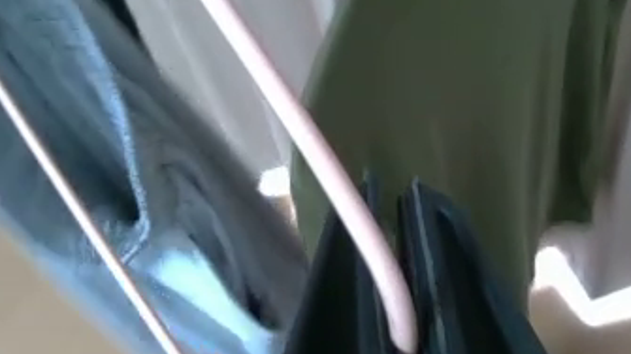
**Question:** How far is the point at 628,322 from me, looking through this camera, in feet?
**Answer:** The depth is 3.3 ft.

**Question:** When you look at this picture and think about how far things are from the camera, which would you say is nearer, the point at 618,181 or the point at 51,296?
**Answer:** It looks like the point at 618,181 is nearer.

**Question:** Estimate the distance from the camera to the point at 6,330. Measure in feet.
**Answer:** That's 4.8 ft.

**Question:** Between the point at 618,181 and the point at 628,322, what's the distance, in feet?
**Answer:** It's about 1.2 ft.

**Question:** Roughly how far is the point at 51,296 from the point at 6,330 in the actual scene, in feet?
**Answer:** It's about 0.4 ft.

